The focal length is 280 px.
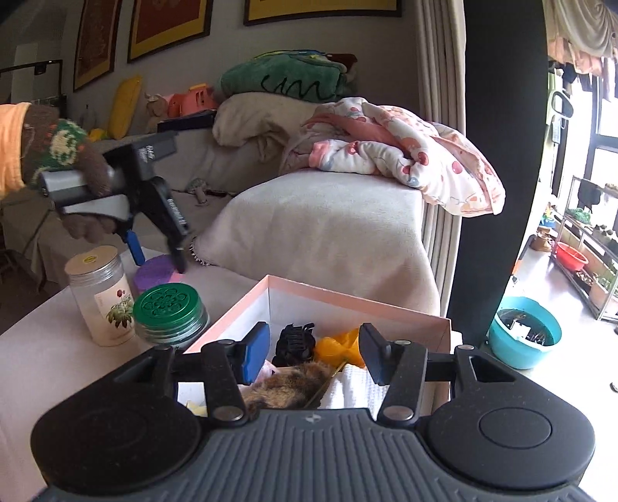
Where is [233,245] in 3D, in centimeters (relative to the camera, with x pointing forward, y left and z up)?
(38.8, 10.9, 1.8)

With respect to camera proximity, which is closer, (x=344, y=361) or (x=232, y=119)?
(x=344, y=361)

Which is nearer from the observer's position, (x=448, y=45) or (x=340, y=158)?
(x=340, y=158)

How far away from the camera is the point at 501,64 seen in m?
0.524

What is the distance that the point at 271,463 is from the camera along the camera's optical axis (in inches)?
1.64

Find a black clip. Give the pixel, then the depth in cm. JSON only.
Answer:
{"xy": [296, 340], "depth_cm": 27.9}

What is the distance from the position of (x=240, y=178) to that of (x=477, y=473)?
1.087 metres

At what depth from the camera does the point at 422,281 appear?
0.294m

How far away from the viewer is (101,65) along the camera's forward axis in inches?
51.31

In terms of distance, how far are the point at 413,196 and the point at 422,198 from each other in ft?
0.146

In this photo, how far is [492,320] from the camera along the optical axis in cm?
89.8

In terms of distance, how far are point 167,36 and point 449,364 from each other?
1.853 meters

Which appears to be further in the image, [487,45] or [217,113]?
[217,113]

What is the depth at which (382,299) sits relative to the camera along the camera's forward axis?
0.325 meters

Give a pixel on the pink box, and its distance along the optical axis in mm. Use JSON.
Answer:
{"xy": [348, 301], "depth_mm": 278}

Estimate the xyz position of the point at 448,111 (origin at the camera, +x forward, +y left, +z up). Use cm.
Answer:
(60.8, -34.6, 37.6)

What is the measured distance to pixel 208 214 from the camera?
0.841 meters

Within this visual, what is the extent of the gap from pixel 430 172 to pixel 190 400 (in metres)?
0.431

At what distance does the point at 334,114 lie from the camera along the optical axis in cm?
53.7
